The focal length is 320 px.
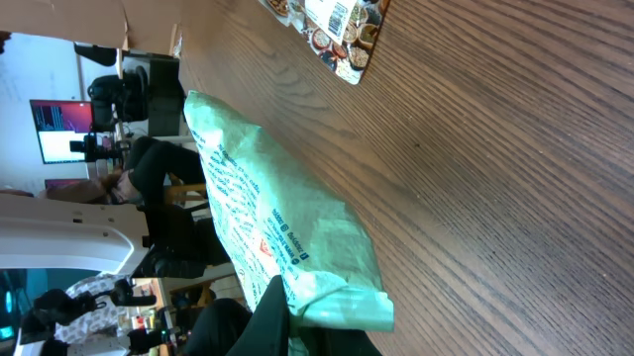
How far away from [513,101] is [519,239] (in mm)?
79

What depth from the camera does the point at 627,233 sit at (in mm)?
145

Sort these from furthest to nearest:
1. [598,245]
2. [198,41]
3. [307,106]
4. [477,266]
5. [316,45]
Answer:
[198,41]
[307,106]
[316,45]
[477,266]
[598,245]

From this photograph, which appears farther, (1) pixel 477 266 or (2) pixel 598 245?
(1) pixel 477 266

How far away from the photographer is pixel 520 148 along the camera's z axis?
178 mm

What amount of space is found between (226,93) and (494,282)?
1.621 ft

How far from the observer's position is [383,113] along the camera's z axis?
261 mm

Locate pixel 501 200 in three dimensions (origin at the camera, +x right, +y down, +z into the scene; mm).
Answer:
(111, 14, 189)

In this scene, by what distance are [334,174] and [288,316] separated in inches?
9.88

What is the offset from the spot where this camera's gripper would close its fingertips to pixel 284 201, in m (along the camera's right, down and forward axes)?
(-0.009, -0.027, 0.002)

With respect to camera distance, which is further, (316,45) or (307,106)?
(307,106)

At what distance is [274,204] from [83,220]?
30.6cm

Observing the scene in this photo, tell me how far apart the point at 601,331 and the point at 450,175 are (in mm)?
109

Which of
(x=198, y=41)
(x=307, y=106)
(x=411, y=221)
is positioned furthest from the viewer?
(x=198, y=41)

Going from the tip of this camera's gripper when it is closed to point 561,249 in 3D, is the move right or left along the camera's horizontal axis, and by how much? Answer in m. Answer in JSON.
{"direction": "right", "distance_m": 0.129}

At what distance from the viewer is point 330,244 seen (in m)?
0.087

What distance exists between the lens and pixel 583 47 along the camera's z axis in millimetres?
152

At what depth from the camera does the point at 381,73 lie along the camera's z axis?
25.9 cm

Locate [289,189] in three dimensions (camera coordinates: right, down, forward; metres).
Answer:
(-0.008, 0.004, 0.101)

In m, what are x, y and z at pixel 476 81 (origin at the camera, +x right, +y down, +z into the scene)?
(0.100, -0.058, 0.196)

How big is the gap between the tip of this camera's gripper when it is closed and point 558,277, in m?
0.150

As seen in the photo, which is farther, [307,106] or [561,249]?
[307,106]

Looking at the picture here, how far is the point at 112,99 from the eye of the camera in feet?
10.940

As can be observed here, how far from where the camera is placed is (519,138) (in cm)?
17.8

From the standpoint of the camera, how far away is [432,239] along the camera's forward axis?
0.759ft

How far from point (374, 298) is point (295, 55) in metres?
0.334

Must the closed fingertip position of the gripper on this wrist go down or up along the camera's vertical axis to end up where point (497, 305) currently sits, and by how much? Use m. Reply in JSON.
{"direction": "down", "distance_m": 0.044}
